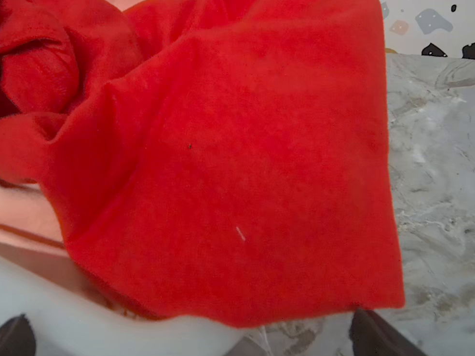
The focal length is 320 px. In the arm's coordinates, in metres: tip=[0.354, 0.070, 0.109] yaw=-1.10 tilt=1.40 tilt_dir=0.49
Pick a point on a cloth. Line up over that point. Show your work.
Cloth: at (198, 142)
Spot straight below the gripper: below the image
Offset right in the image ≈ 0.007 m
Offset up in the image ≈ 0.045 m
Image right, in the arm's axes = (cos(yaw), sin(yaw)) = (cos(-1.10), sin(-1.10)) = (0.454, -0.891)
Image up, in the arm's axes = (-sin(yaw), cos(yaw)) = (0.891, 0.454)
Move = offset right · image right + offset up · image up = 0.007 · (0.454, -0.891) + 0.045 · (0.891, 0.454) = (0.043, 0.014) m
Target = tip + move = (0.354, 0.070) + (0.043, 0.014) = (0.397, 0.084) m
Distance to move = √(0.043² + 0.014²) = 0.045 m
Lined up before moving (within 0.02 m)? 0.045 ≥ 0.02, so no
